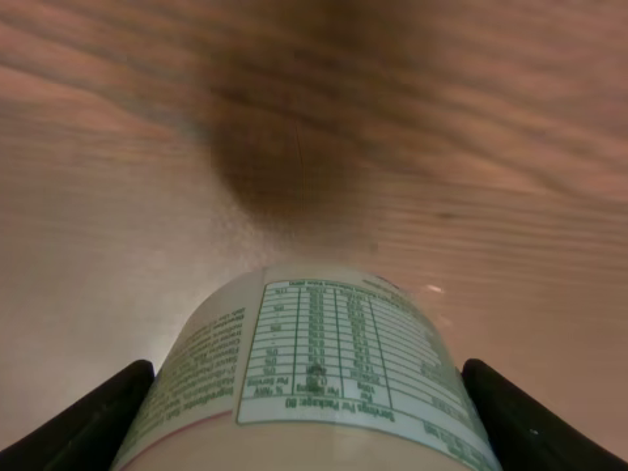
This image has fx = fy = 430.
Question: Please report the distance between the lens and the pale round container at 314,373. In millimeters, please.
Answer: Close to 64 millimeters.

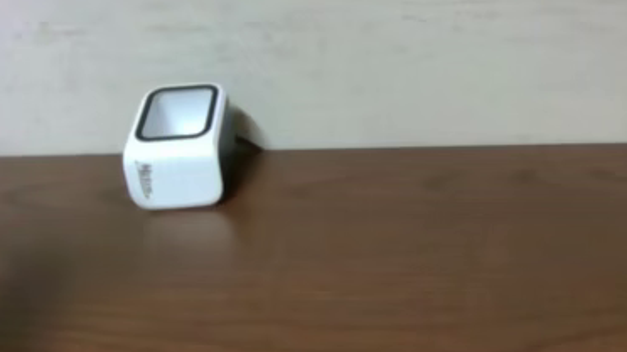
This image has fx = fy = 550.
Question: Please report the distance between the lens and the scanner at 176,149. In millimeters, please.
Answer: Close to 507 millimeters.

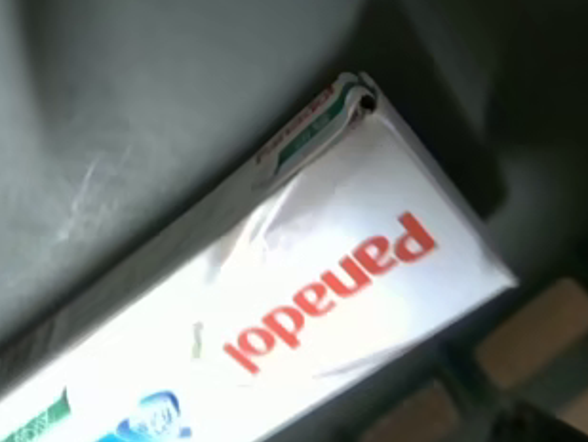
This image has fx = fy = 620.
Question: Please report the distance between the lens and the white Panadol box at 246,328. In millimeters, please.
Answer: Close to 131 millimeters.

